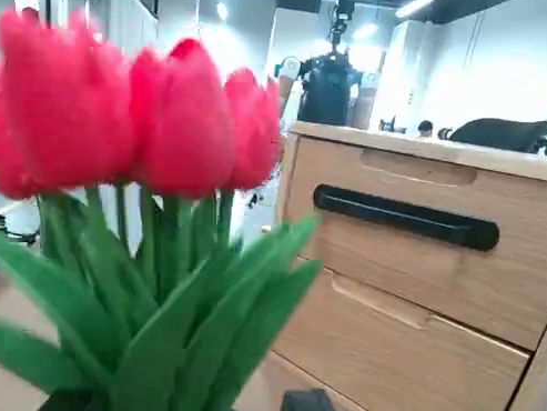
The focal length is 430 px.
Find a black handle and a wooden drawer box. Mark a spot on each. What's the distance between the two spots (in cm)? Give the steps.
Black handle: pixel (469, 232), depth ≈ 39.9 cm
Wooden drawer box: pixel (502, 290), depth ≈ 39.6 cm
Gap in the image plane ≈ 6.1 cm
Depth gap = 39.9 − 39.6 = 0.3 cm
Distance = √(gap in the image plane² + depth gap²) = √(6.1² + 0.3²) = 6.1 cm
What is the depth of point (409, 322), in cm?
46.5
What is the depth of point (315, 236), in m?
0.537
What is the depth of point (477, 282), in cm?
41.0
